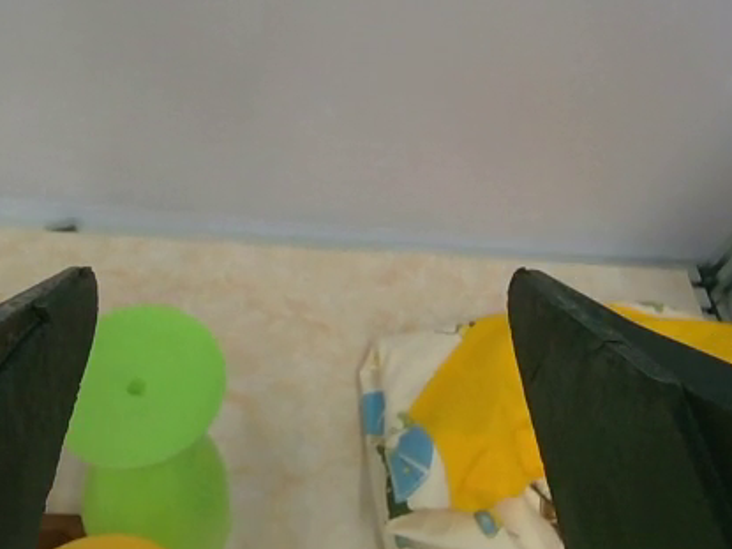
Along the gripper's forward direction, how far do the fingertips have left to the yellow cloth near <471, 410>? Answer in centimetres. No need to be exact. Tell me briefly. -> 11 centimeters from the fingertips.
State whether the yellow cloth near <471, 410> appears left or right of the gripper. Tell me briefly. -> I'm going with right.
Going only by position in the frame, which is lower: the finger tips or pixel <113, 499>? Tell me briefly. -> Pixel <113, 499> is lower in the frame.
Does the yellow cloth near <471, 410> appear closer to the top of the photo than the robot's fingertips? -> No.
